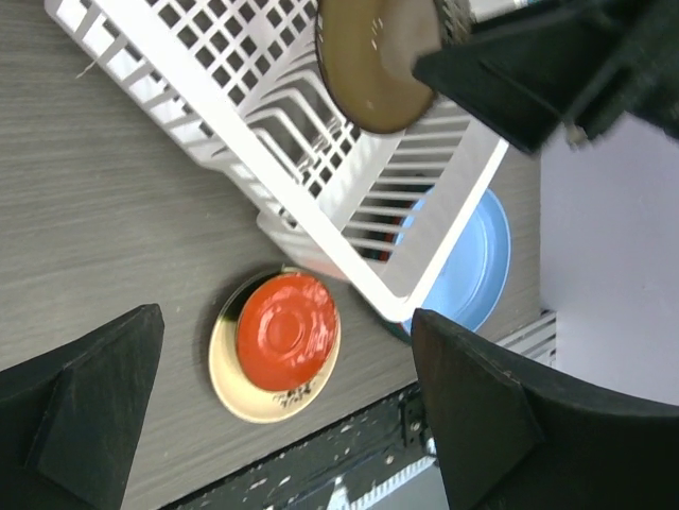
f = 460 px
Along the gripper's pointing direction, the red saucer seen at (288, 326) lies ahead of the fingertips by 6.1 in.
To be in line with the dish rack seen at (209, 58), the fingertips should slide 2.6 in left.
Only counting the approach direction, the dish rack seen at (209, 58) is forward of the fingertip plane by 11.4 in.
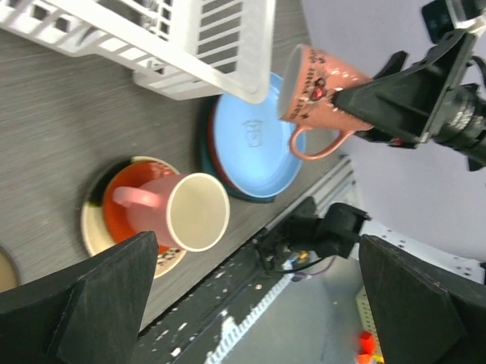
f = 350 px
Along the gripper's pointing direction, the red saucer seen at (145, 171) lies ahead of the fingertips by 8.4 in.
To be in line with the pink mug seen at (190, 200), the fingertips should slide 3.0 in left.
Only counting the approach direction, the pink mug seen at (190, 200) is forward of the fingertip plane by 6.5 in.
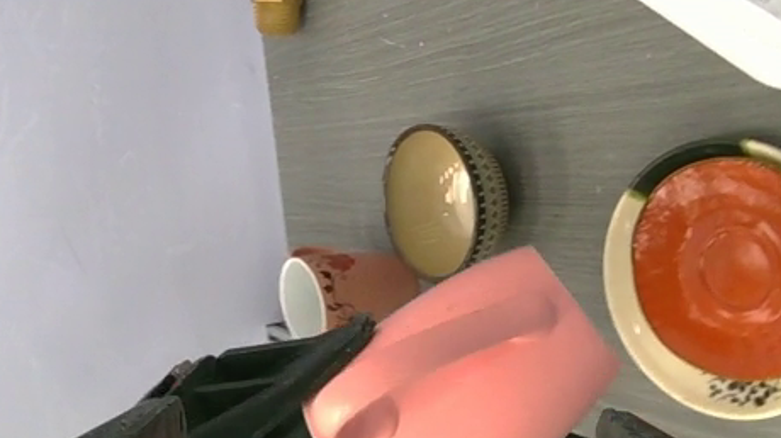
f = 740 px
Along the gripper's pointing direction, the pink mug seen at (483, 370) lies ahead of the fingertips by 2.6 in.
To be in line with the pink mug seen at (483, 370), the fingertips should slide 1.2 in right.
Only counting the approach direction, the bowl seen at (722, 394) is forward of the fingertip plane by 5.9 in.
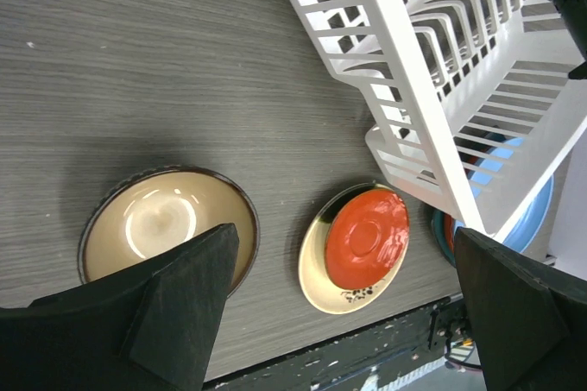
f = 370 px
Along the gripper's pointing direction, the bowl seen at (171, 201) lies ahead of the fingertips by 3.6 in.
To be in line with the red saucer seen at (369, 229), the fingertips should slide 1.0 in right.
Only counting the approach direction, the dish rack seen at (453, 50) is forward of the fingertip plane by 9.9 in.
